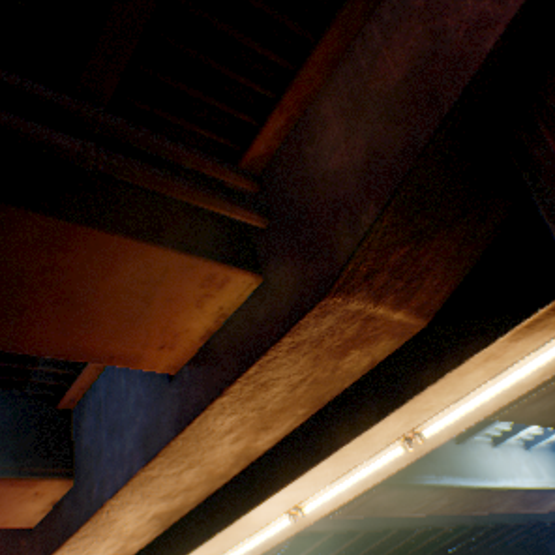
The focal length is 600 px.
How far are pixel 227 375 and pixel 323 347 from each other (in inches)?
44.2

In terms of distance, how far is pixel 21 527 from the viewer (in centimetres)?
1137

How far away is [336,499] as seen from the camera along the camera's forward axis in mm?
8576

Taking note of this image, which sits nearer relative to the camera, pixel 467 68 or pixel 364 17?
pixel 467 68

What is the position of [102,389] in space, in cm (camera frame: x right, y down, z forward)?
(-264, 176, 958)

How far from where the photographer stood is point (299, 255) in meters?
6.02

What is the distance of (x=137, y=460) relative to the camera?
26.2ft

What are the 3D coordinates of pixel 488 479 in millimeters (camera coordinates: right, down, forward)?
(5939, 5668, 15754)

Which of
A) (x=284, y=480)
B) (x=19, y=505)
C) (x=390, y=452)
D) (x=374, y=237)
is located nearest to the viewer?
(x=374, y=237)

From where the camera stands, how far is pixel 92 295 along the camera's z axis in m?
6.30

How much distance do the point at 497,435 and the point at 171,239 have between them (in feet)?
46.3

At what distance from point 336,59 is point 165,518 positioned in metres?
7.26

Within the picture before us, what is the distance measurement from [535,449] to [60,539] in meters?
14.6

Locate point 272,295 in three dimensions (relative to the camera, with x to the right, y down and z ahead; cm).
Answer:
(-2, 20, 624)

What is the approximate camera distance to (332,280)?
216 inches

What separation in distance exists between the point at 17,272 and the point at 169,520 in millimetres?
5487

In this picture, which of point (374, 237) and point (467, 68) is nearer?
point (467, 68)

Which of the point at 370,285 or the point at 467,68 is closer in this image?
the point at 467,68

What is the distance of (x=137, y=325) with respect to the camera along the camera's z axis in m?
6.82

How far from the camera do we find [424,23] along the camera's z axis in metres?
5.27

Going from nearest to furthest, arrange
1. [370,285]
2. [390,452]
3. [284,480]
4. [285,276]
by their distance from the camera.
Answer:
[370,285] → [285,276] → [390,452] → [284,480]

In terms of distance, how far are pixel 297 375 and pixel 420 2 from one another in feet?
12.6

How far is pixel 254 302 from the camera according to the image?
21.4ft
